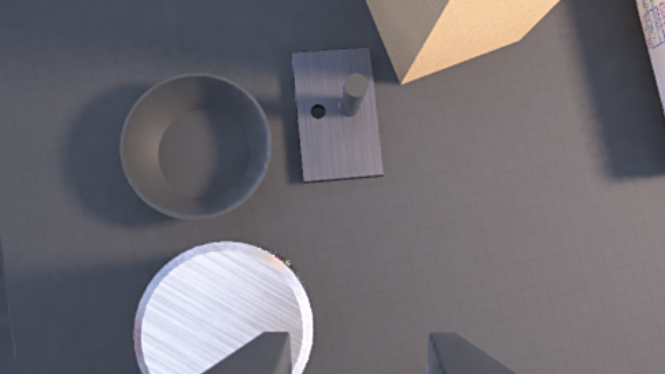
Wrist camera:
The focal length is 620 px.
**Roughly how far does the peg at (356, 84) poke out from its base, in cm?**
4.9 cm

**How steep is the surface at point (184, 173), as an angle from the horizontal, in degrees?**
0 degrees

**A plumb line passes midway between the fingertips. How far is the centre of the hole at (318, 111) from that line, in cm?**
11.0 cm

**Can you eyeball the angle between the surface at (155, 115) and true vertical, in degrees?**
30 degrees

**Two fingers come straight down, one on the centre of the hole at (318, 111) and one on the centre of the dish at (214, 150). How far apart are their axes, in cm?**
7.3 cm

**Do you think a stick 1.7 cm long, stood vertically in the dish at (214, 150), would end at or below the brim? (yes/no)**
yes

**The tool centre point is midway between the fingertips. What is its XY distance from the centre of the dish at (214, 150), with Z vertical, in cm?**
11.0 cm

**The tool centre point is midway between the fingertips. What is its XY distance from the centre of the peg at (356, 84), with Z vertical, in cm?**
11.4 cm

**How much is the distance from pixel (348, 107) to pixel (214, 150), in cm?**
8.7 cm

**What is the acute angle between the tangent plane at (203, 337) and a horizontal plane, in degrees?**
0 degrees

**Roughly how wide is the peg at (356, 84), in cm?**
1.3 cm

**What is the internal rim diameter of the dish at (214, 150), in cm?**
8.0 cm

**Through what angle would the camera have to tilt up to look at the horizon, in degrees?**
83 degrees

